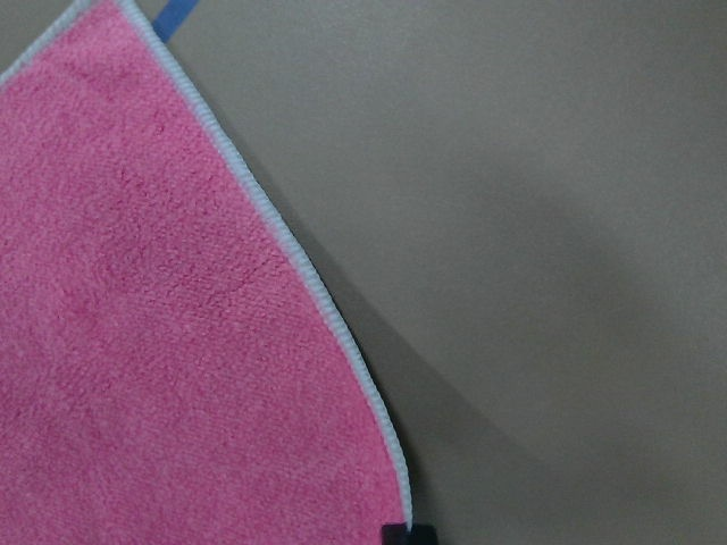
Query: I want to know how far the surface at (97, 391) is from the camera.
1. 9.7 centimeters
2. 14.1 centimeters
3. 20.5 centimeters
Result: 3.
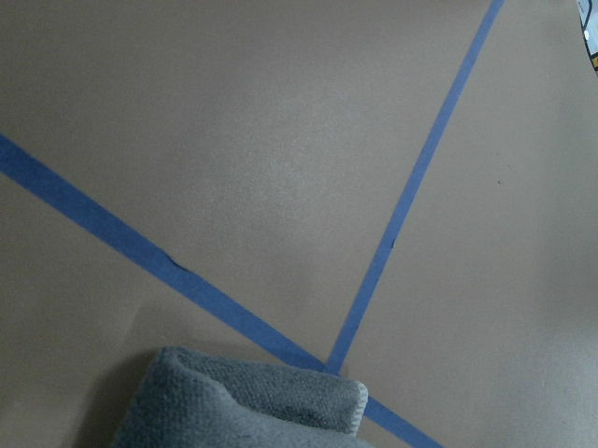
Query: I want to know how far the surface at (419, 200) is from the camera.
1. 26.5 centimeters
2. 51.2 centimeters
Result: 1.
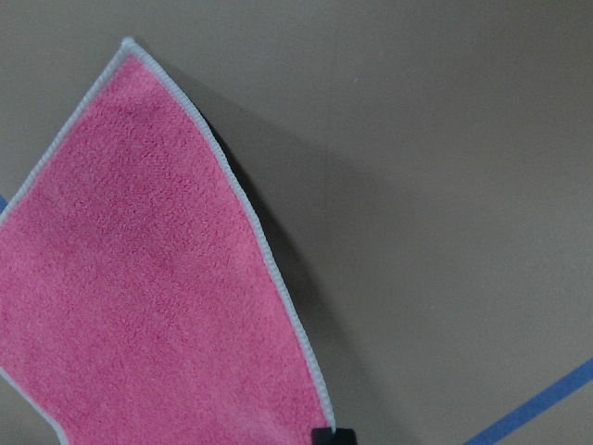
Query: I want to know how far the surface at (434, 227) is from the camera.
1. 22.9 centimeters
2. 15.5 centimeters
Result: 1.
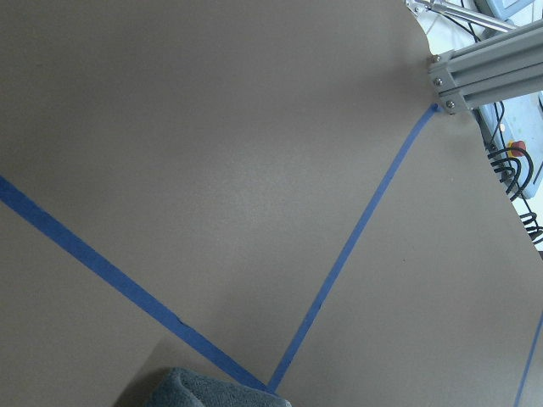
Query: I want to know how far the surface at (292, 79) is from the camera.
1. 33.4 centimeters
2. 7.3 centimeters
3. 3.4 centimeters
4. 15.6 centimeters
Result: 1.
